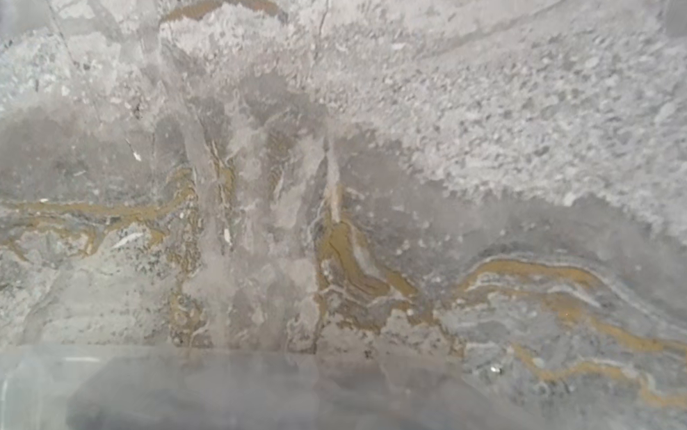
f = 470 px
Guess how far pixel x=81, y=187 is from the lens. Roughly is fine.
14 centimetres, roughly.

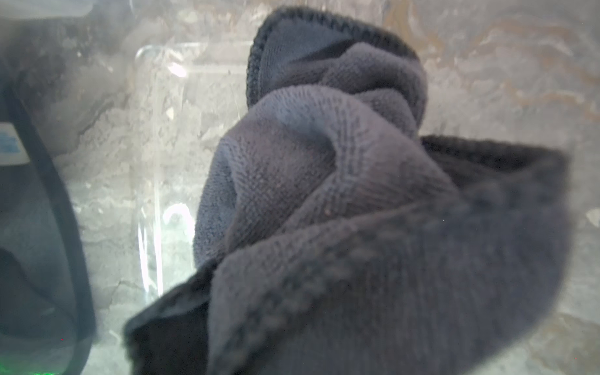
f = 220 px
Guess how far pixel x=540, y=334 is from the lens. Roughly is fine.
11 centimetres, roughly.

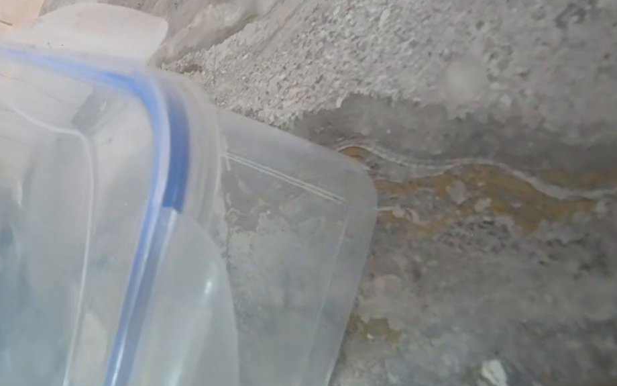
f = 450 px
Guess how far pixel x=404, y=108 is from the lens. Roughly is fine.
16 centimetres, roughly.

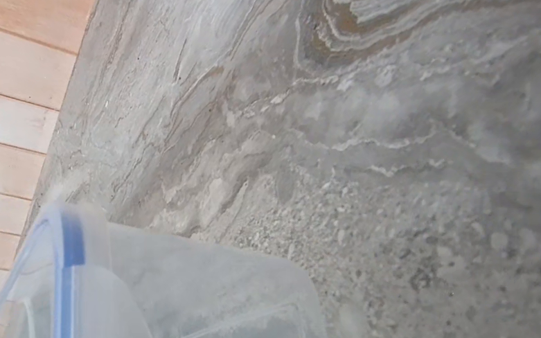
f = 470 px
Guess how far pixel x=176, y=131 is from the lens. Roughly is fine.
28 centimetres, roughly.

